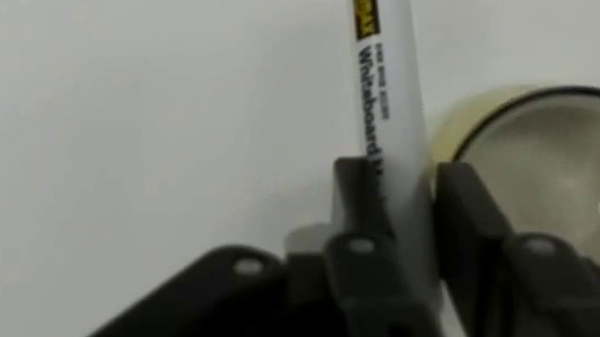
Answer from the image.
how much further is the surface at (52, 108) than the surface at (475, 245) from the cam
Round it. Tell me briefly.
Roughly 24 cm.

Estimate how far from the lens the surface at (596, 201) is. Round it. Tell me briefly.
The depth is 36 cm.

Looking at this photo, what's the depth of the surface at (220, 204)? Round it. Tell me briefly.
Around 38 cm.

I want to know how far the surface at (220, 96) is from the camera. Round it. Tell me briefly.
It's 38 cm away.

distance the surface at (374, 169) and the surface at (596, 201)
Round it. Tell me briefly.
Just about 22 cm.

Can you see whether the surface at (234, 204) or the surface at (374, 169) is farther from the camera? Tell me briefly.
Probably the surface at (234, 204).

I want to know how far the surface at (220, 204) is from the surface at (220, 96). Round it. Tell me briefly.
They're about 5 cm apart.

